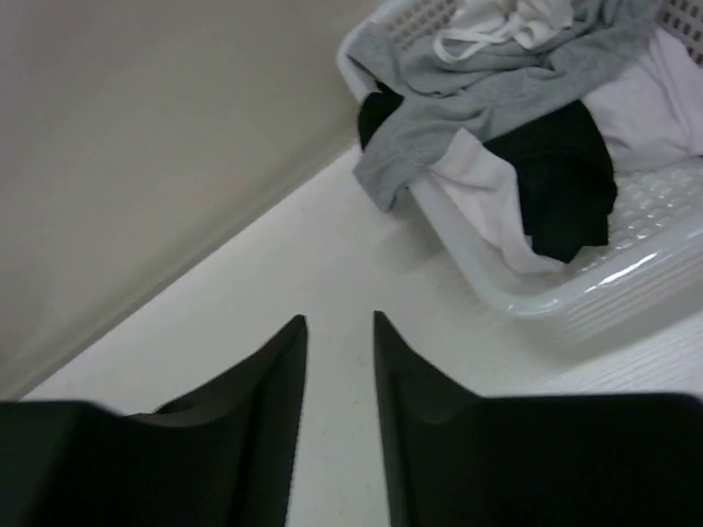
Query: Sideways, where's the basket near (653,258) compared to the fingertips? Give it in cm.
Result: 17 cm right
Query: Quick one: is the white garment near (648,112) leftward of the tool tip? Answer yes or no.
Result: no
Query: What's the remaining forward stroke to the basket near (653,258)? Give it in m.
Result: 0.08 m
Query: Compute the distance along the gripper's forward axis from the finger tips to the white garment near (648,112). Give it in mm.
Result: 220 mm
